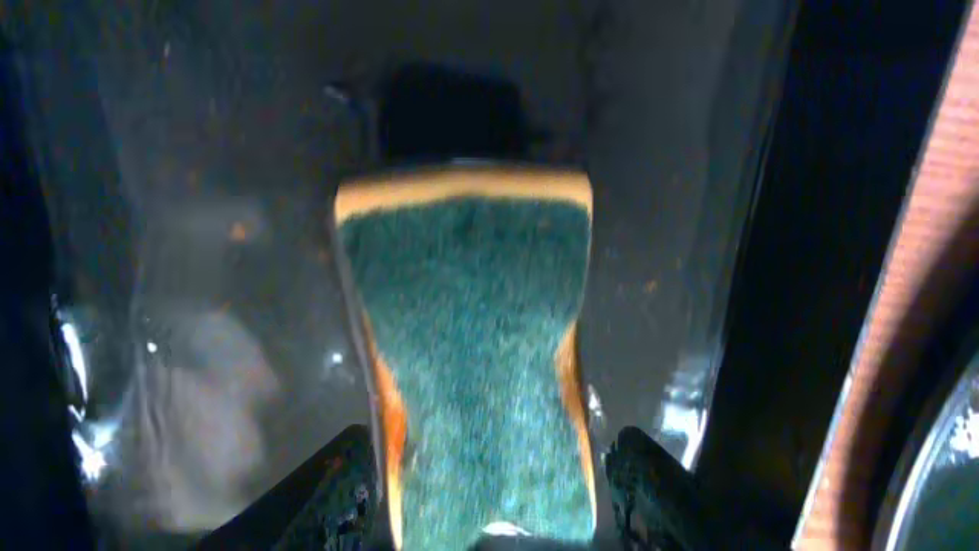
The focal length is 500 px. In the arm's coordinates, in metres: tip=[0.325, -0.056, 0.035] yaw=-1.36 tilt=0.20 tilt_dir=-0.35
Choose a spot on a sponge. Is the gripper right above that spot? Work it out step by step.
Sponge: pixel (467, 236)
Going straight down, the gripper lands at: (485, 431)
Error right in the image ≈ -0.003 m
Error up in the image ≈ 0.040 m
Image right, in the arm's axes = (cos(yaw), sin(yaw)) = (cos(-1.36), sin(-1.36)) = (0.209, -0.978)
Image up, in the arm's axes = (-sin(yaw), cos(yaw)) = (0.978, 0.209)
Move = error right · image right + error up · image up = -0.003 · (0.209, -0.978) + 0.040 · (0.978, 0.209) = (0.038, 0.011) m
New position = tip + move = (0.325, -0.056) + (0.038, 0.011) = (0.363, -0.045) m
Length of the move = √(0.038² + 0.011²) = 0.040 m
Lined up (within 0.02 m)? 0.040 ≥ 0.02, so no
